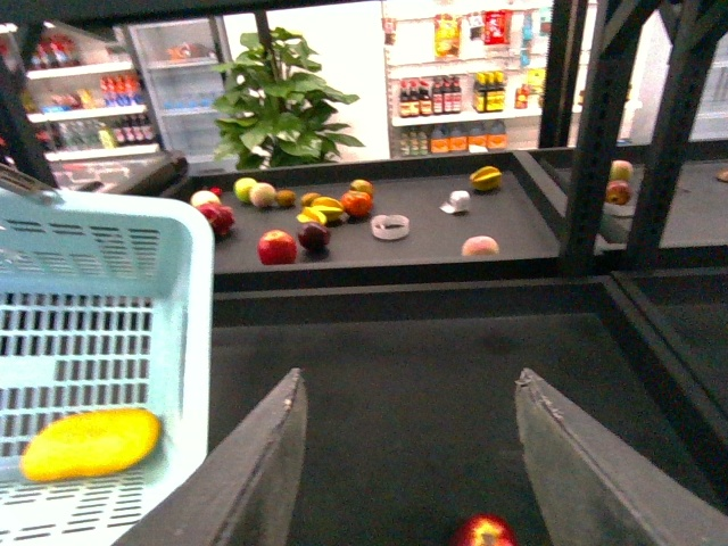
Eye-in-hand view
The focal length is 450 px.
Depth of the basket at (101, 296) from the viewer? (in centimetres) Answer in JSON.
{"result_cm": 52.2}

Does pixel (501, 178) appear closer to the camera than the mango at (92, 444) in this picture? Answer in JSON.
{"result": false}

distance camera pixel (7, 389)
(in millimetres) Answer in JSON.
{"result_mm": 472}

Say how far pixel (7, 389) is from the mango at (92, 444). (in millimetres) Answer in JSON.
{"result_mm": 124}

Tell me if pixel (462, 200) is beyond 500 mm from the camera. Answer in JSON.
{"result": true}

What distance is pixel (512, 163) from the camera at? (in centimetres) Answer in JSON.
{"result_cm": 152.6}

